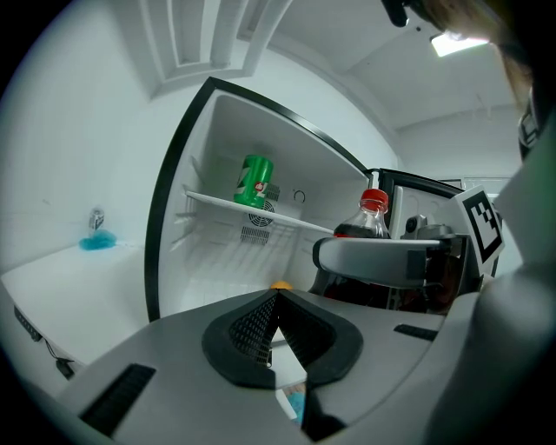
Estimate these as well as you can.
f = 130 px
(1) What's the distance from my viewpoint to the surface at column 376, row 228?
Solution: approx. 105 millimeters
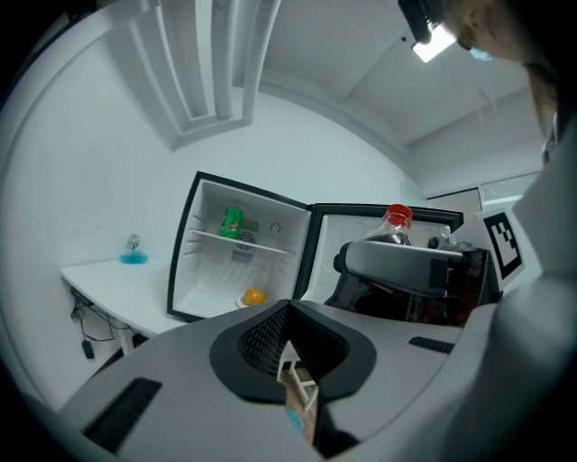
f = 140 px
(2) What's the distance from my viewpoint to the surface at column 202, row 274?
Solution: approx. 532 millimeters
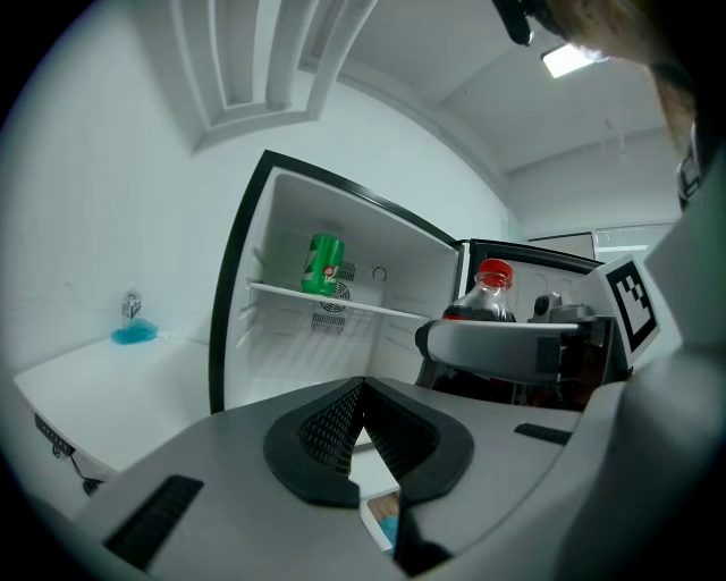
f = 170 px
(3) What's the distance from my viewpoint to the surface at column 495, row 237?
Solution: approx. 1393 millimeters
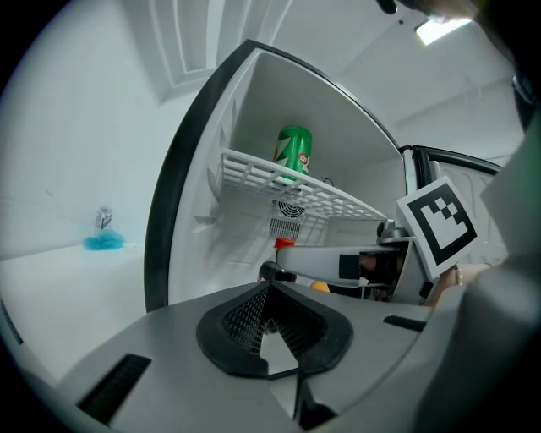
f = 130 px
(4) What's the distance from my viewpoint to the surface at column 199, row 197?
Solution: approx. 94 millimeters
